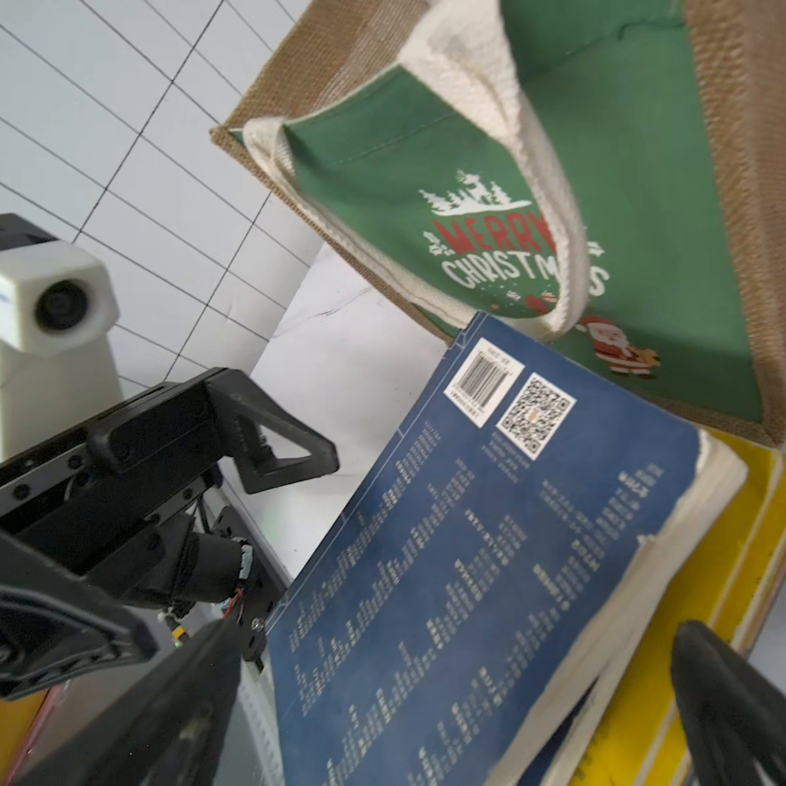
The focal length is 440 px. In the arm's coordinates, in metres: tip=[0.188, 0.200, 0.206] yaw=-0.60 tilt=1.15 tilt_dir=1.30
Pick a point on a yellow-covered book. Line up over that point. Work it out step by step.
Yellow-covered book: pixel (623, 741)
Going straight down, the gripper lands at: (545, 658)
Error right in the picture ≈ 0.005 m
Error up in the picture ≈ -0.020 m
Picture right, in the arm's axes = (cos(yaw), sin(yaw)) = (cos(-0.60), sin(-0.60)) = (0.825, -0.565)
Picture up, in the arm's axes = (-sin(yaw), cos(yaw)) = (0.565, 0.825)
Move = error right * picture right + error up * picture up = 0.005 * (0.825, -0.565) + (-0.020) * (0.565, 0.825) = (-0.007, -0.019) m
New position = tip + move = (0.188, 0.200) + (-0.007, -0.019) = (0.181, 0.181) m
Distance to move = sqrt((-0.007)^2 + (-0.019)^2) = 0.02025 m
Lined up before the move (within 0.02 m)? 0.02025 >= 0.02, so no
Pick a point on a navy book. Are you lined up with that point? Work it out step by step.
Navy book: pixel (540, 498)
Going straight down, the gripper lands at: (545, 658)
Error right in the picture ≈ 0.003 m
Error up in the picture ≈ 0.043 m
Picture right, in the arm's axes = (cos(yaw), sin(yaw)) = (cos(-0.60), sin(-0.60)) = (0.825, -0.565)
Picture up, in the arm's axes = (-sin(yaw), cos(yaw)) = (0.565, 0.825)
Move = error right * picture right + error up * picture up = 0.003 * (0.825, -0.565) + 0.043 * (0.565, 0.825) = (0.027, 0.034) m
New position = tip + move = (0.188, 0.200) + (0.027, 0.034) = (0.215, 0.234) m
Distance to move = sqrt(0.027^2 + 0.034^2) = 0.043 m
Lined up (within 0.02 m)? 0.043 >= 0.02, so no
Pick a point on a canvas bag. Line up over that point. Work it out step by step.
Canvas bag: pixel (592, 170)
Going straight down, the gripper lands at: (545, 658)
Error right in the picture ≈ 0.049 m
Error up in the picture ≈ 0.133 m
Picture right, in the arm's axes = (cos(yaw), sin(yaw)) = (cos(-0.60), sin(-0.60)) = (0.825, -0.565)
Picture up, in the arm's axes = (-sin(yaw), cos(yaw)) = (0.565, 0.825)
Move = error right * picture right + error up * picture up = 0.049 * (0.825, -0.565) + 0.133 * (0.565, 0.825) = (0.116, 0.082) m
New position = tip + move = (0.188, 0.200) + (0.116, 0.082) = (0.304, 0.282) m
Distance to move = sqrt(0.116^2 + 0.082^2) = 0.142 m
Lined up before the move (within 0.02 m)? 0.142 >= 0.02, so no
